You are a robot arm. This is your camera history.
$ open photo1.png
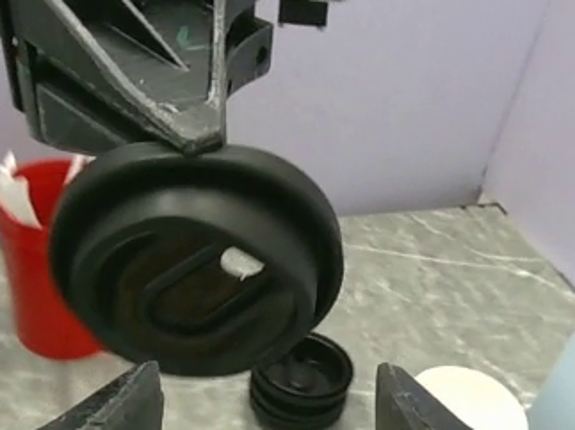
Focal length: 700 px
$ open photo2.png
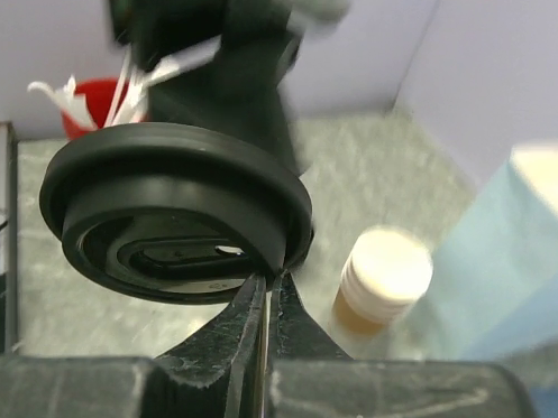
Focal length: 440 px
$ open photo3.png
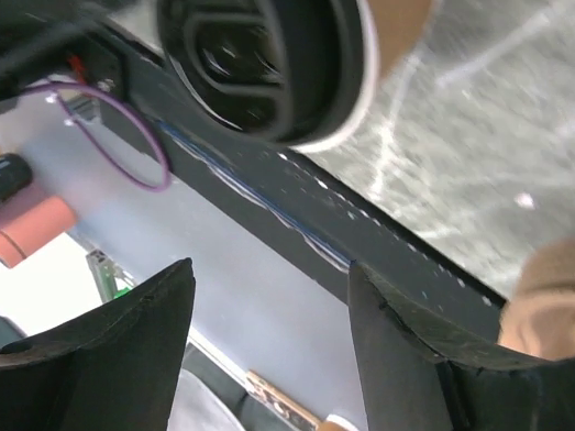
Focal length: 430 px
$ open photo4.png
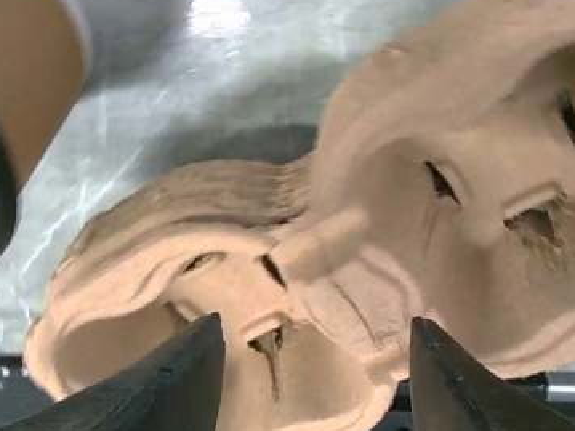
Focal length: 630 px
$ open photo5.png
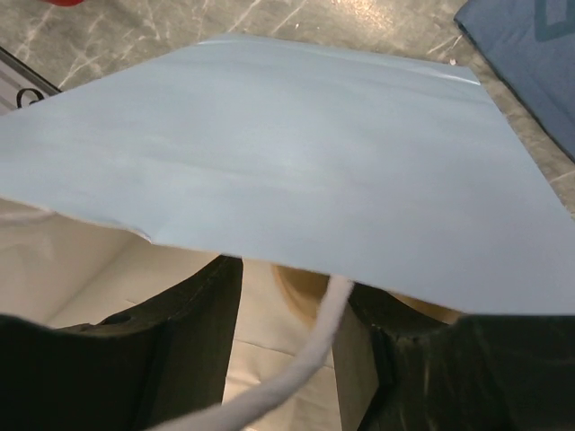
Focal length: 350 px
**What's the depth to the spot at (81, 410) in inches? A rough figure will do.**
The spot at (81, 410) sits about 2 inches away.

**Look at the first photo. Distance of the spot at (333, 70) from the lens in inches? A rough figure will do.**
Looks like 32 inches.

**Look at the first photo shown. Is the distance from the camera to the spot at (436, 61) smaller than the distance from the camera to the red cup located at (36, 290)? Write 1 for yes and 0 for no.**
0

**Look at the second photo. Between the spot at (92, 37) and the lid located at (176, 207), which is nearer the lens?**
The lid located at (176, 207).

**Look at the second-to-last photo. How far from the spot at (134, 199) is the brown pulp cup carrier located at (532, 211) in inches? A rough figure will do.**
About 5 inches, straight-line.

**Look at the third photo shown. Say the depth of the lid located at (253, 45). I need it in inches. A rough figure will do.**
It's roughly 6 inches from the lens.

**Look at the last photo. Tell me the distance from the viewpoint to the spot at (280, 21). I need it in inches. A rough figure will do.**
Roughly 13 inches.

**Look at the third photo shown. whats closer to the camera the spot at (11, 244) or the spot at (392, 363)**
The spot at (392, 363), I think.

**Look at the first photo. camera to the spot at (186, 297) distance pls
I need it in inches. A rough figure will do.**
The camera is 8 inches from the spot at (186, 297).

